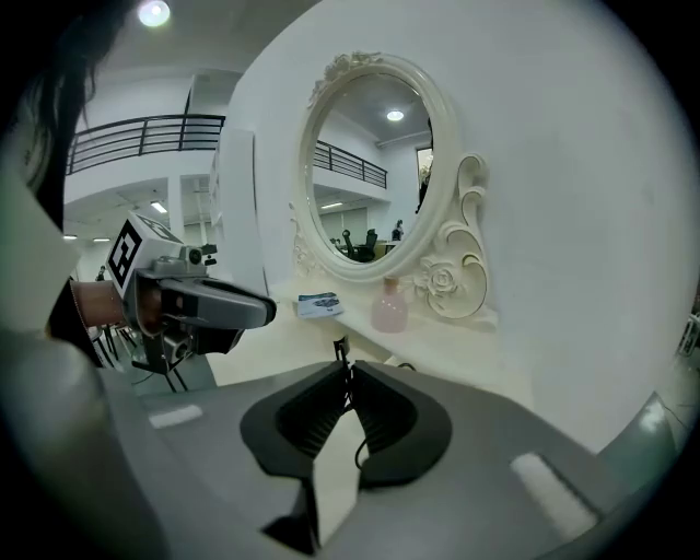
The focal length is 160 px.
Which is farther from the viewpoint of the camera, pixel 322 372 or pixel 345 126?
pixel 345 126

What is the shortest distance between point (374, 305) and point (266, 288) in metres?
1.159

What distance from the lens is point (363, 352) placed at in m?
0.383

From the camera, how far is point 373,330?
1.051 ft

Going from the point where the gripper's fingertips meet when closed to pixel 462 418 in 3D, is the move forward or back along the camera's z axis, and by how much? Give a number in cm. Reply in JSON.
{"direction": "back", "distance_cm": 6.5}

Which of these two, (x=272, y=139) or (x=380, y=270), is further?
(x=272, y=139)

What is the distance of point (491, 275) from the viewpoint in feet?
0.807

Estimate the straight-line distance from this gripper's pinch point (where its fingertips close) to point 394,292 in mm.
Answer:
223

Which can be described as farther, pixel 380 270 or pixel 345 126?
pixel 345 126

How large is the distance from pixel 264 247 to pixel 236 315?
1.139 metres

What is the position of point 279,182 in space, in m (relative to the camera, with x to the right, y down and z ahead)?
(-0.363, -0.494, 0.730)

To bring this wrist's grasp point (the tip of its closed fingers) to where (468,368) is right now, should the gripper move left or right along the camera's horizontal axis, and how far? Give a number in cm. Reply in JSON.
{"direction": "right", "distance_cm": 18.5}

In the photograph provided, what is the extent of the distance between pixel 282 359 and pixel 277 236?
718 millimetres

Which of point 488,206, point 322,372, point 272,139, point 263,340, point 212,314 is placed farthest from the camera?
point 272,139

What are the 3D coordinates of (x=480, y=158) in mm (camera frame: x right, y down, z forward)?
(218, -205, 198)

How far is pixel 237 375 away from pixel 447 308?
48.4 centimetres

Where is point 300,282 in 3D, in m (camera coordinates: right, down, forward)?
(-0.206, 0.013, 0.652)

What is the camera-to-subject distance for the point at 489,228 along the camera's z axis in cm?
23.2

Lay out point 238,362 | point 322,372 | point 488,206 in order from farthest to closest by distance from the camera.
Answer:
point 238,362 > point 488,206 > point 322,372

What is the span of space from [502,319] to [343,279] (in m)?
0.401

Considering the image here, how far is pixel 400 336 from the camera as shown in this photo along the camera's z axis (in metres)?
0.297

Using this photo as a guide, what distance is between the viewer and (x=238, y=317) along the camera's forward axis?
0.123 metres

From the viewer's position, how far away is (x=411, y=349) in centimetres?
26.2

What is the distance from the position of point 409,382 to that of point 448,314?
0.290 meters

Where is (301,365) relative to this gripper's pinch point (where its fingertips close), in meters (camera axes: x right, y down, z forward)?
(-0.107, 0.145, 0.239)

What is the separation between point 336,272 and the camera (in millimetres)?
502

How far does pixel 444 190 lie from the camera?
25.2cm
